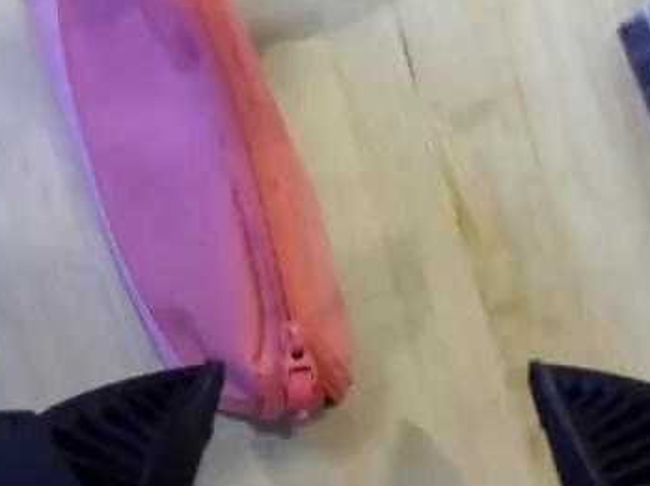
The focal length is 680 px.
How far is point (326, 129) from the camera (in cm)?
34.8
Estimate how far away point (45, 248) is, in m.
0.30
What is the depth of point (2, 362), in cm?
28.7
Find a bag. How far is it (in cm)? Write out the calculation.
Position in the image: (157, 179)
Endpoints: (109, 229), (299, 164)
Apparent span = √((299 - 109)² + (229 - 164)²) = 201 px
Real span ≈ 8.0 cm
Distance = focal length · real span / apparent span = 680 · 8.0 / 201 = 27.1 cm
